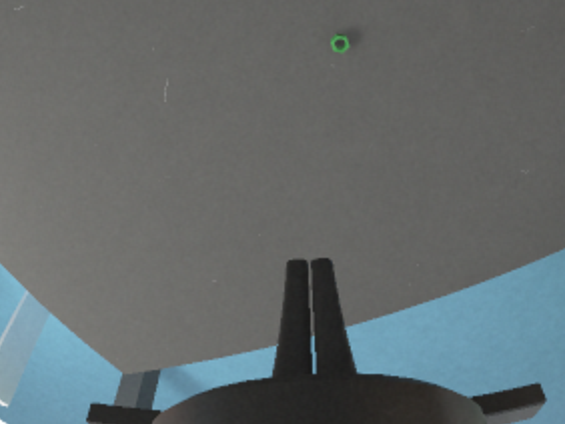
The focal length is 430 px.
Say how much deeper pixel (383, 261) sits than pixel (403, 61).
around 13.7 centimetres
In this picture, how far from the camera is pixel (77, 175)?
around 40.0 centimetres
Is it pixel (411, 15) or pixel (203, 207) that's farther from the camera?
pixel (203, 207)
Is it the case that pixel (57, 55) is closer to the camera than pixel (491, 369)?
yep
